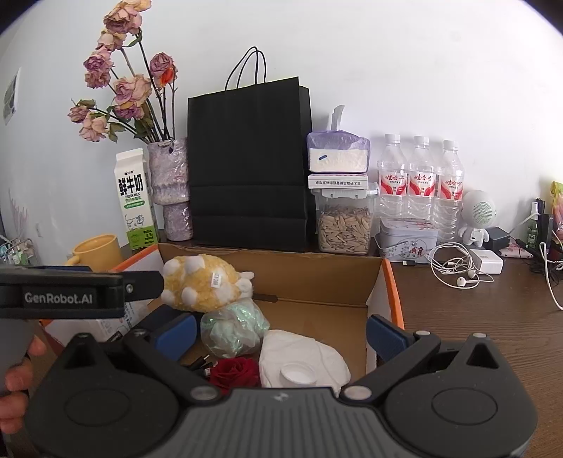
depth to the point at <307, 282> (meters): 0.324
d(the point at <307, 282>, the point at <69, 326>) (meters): 0.291
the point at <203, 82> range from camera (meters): 0.529
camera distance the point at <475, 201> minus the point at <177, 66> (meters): -0.106
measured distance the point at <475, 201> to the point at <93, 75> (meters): 0.889
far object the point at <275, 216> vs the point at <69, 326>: point at <275, 216>
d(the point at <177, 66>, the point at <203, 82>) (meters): 0.113
